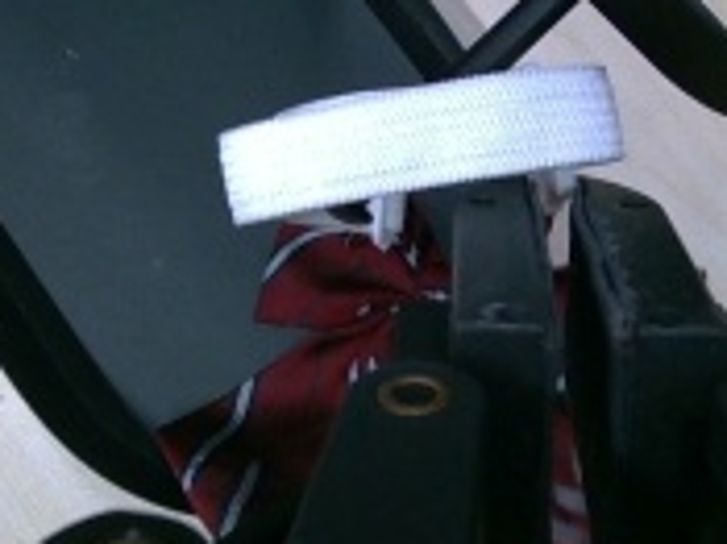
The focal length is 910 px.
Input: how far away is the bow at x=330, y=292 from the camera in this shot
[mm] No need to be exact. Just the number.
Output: 265
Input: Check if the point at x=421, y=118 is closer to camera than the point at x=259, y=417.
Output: Yep
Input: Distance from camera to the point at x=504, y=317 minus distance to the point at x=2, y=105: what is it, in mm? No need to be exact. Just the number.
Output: -217
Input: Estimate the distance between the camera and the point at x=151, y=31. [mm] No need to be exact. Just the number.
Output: 292
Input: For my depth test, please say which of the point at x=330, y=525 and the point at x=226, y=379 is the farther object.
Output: point at x=226, y=379
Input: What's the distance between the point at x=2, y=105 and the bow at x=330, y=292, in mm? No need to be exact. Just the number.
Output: 123
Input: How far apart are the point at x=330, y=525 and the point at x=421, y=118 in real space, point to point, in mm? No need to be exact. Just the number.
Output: 43
